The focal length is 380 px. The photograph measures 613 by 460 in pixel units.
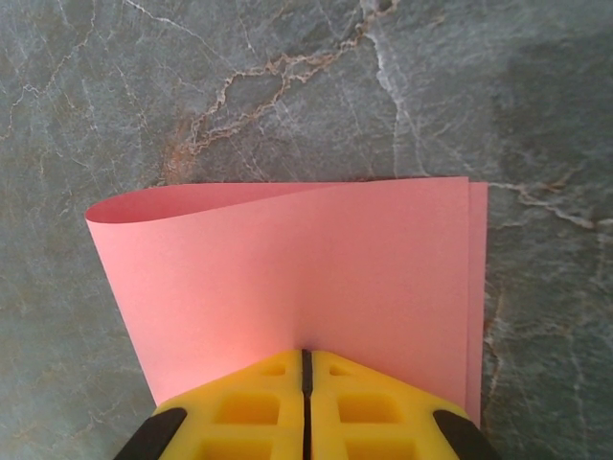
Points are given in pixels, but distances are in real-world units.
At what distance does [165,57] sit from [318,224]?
0.059 meters

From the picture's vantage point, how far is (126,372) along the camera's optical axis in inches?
5.86

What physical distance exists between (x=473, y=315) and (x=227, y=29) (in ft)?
0.256

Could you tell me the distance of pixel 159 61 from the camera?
0.096 meters

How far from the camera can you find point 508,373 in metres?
0.068

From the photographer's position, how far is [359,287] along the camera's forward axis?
78 millimetres

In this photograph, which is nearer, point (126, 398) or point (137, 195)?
point (137, 195)

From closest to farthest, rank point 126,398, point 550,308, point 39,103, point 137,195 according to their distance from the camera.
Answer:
1. point 550,308
2. point 137,195
3. point 39,103
4. point 126,398

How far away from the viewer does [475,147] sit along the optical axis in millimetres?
62

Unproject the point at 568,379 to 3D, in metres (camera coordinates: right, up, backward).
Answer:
(0.044, -0.026, -0.063)

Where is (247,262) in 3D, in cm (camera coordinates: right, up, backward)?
(-1.5, -0.8, -9.0)

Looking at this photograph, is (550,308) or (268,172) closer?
(550,308)

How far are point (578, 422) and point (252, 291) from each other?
0.226 feet

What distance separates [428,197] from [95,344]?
156mm

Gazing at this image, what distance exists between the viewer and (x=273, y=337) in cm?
9.4

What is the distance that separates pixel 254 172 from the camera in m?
0.088

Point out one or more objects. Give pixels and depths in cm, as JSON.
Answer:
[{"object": "sheet", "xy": [316, 260], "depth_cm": 8.1}]

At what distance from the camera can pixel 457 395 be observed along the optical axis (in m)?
0.074
